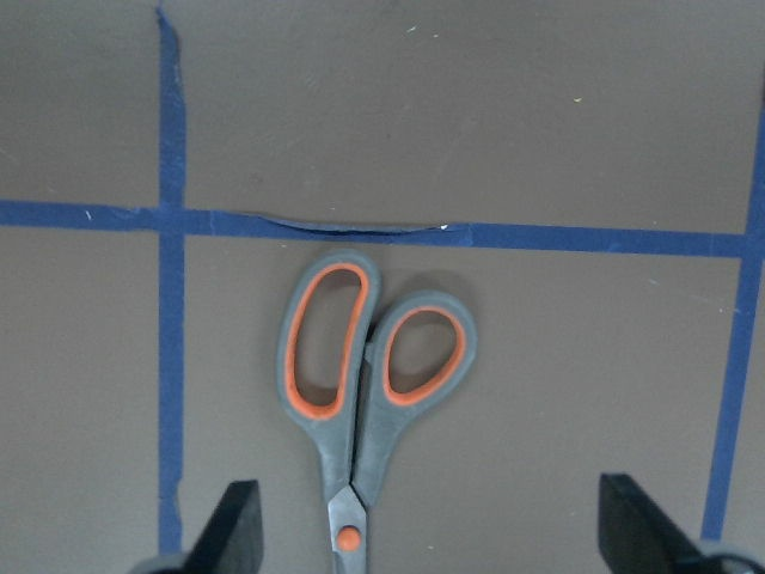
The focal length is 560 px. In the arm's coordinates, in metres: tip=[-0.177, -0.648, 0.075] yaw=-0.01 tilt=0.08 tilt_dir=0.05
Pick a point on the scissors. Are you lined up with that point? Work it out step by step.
Scissors: pixel (354, 445)
Spot straight below the gripper: (402, 417)
Offset right in the picture ≈ -0.020 m
Offset up in the picture ≈ -0.013 m
Picture right, in the arm's axes = (cos(yaw), sin(yaw)) = (cos(-0.01), sin(-0.01)) = (1.000, -0.010)
Picture up, in the arm's axes = (-sin(yaw), cos(yaw)) = (0.010, 1.000)
Move = offset right · picture right + offset up · picture up = -0.020 · (1.000, -0.010) + (-0.013) · (0.010, 1.000) = (-0.020, -0.013) m
Target = tip + move = (-0.177, -0.648) + (-0.020, -0.013) = (-0.197, -0.661) m
Distance to move = √((-0.020)² + (-0.013)²) = 0.024 m
Lined up (within 0.02 m)? 0.024 ≥ 0.02, so no
